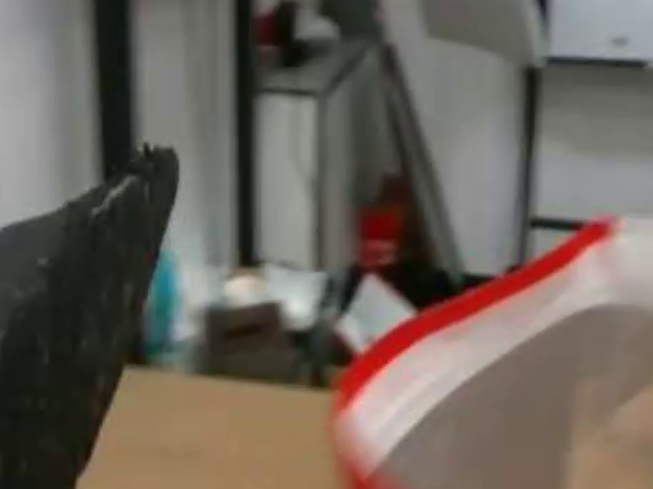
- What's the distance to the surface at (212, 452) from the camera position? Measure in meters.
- 0.696 meters.
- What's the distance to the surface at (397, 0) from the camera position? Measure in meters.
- 2.884 meters.
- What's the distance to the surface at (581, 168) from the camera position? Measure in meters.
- 2.860 meters.
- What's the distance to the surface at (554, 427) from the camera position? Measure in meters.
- 0.277 meters.
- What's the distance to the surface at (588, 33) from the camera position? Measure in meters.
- 2.543 meters.
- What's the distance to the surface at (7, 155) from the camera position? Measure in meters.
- 0.879 meters.
